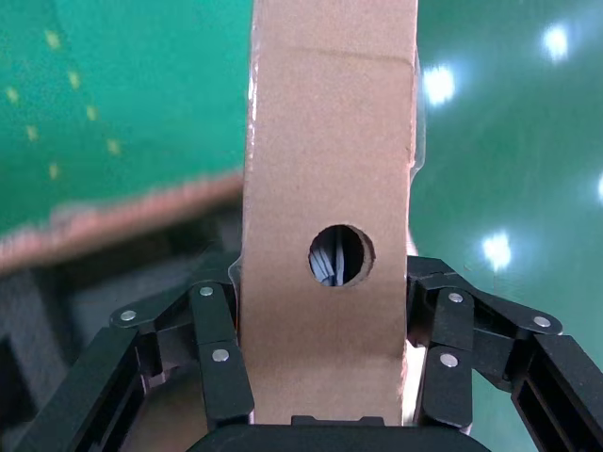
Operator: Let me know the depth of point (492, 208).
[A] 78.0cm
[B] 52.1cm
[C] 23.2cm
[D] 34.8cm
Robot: A
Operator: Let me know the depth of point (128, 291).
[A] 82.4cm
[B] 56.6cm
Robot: B
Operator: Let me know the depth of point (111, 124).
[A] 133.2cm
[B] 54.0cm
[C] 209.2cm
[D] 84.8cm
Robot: B
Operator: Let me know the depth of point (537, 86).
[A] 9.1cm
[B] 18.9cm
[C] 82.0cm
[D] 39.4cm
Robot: C
